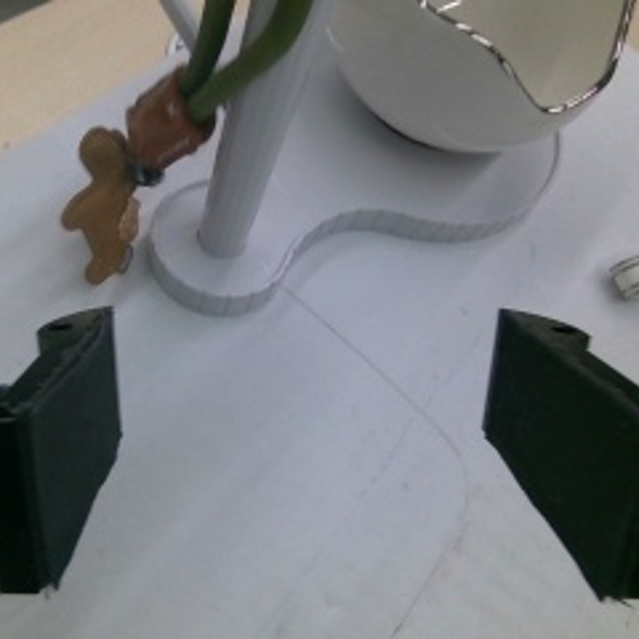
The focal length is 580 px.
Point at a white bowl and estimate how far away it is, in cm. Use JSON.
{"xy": [477, 73], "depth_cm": 21.1}
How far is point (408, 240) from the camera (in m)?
0.27
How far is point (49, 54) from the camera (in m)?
0.30
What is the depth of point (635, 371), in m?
0.27
